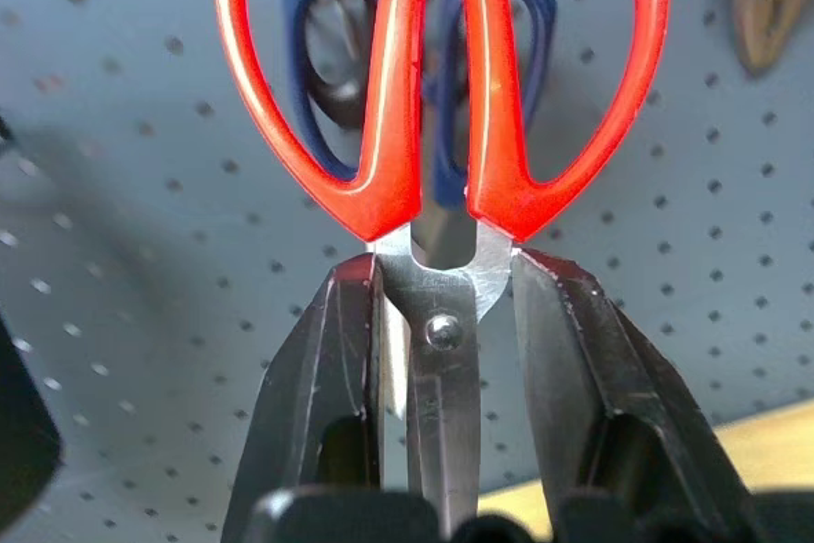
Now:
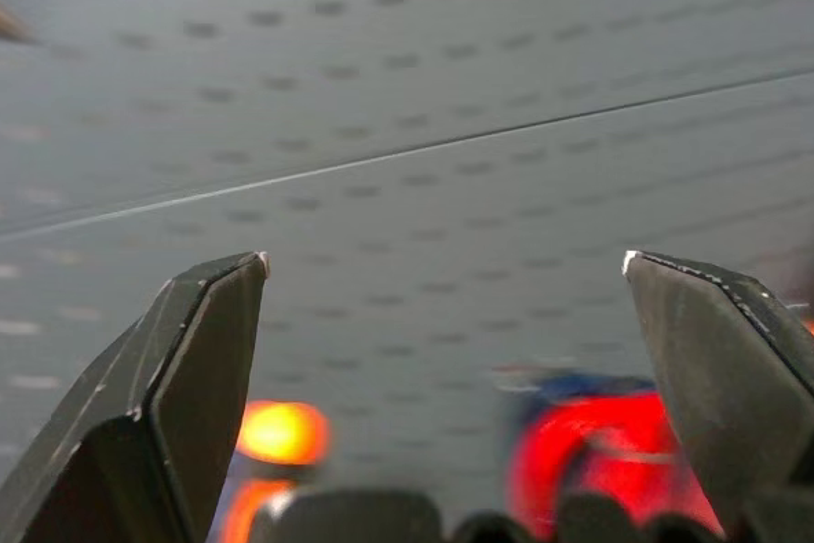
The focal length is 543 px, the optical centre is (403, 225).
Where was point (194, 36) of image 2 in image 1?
out of view
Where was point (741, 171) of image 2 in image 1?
out of view
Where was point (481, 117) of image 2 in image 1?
out of view
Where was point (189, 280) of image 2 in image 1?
on the gripper
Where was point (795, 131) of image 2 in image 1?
out of view
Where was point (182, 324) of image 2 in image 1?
on the gripper
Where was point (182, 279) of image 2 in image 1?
on the gripper
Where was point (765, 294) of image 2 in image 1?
on the gripper
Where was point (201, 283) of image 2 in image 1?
on the gripper
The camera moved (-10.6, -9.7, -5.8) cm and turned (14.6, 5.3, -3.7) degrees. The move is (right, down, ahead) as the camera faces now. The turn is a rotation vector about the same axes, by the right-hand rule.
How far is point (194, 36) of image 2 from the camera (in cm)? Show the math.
Same point in image 1: out of view, so can't triangulate
Depth by eye ≈ 20.9 cm
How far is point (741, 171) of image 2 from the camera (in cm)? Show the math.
Same point in image 1: out of view, so can't triangulate
Depth by eye ≈ 25.2 cm
